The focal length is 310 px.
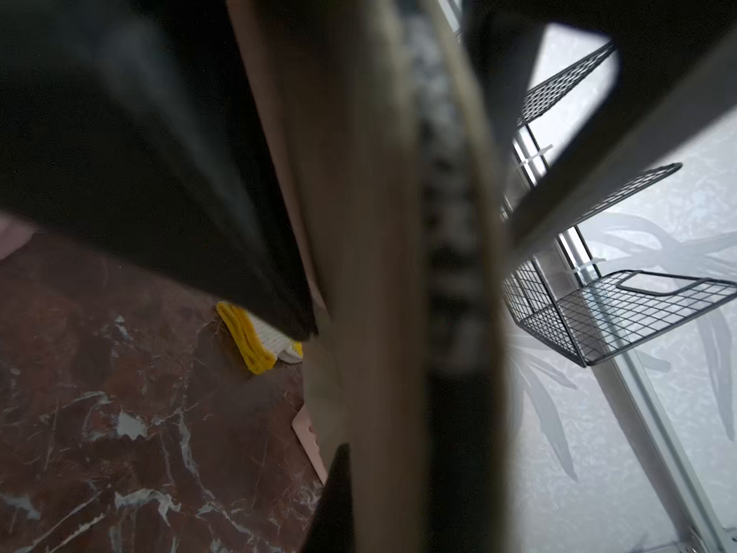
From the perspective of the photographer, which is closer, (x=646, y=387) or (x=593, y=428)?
(x=646, y=387)

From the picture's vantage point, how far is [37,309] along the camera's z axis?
0.596 feet

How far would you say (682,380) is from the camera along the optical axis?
1.624 ft

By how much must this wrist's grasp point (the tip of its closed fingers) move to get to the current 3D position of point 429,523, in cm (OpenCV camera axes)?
(0.9, -2.4, -5.9)

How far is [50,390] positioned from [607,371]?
26.30 inches

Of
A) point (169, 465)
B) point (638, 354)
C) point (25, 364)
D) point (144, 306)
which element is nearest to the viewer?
point (25, 364)

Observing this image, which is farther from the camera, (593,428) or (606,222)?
(593,428)

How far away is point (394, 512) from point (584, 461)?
67.7 cm

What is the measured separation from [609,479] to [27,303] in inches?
30.36

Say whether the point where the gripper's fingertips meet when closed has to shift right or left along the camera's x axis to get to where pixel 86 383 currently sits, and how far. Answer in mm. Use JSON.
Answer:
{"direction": "left", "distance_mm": 172}

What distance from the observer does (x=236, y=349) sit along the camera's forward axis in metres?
0.31

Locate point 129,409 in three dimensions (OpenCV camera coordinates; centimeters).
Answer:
(-15.9, 8.2, 20.2)

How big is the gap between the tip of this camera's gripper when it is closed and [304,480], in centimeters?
26.7

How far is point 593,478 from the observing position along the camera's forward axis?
21.24 inches

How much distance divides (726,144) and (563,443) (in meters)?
0.48

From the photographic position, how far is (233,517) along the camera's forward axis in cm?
23.1

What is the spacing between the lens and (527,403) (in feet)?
1.80

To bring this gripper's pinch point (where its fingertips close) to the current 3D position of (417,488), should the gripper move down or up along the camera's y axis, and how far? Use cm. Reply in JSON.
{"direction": "up", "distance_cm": 2.8}

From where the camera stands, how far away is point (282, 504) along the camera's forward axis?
276 millimetres

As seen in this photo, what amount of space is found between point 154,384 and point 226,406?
0.213 ft

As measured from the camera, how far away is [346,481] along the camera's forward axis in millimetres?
70

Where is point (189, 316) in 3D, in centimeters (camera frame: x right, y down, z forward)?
(-16.2, 3.4, 27.7)

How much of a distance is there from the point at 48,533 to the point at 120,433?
2.00 inches

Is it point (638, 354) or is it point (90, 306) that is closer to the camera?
point (90, 306)

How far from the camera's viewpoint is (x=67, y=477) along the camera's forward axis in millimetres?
162

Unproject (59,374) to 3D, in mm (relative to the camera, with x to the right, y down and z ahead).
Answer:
(-181, 53, 177)

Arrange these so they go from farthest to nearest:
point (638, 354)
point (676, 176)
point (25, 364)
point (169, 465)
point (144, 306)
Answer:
point (638, 354), point (676, 176), point (144, 306), point (169, 465), point (25, 364)
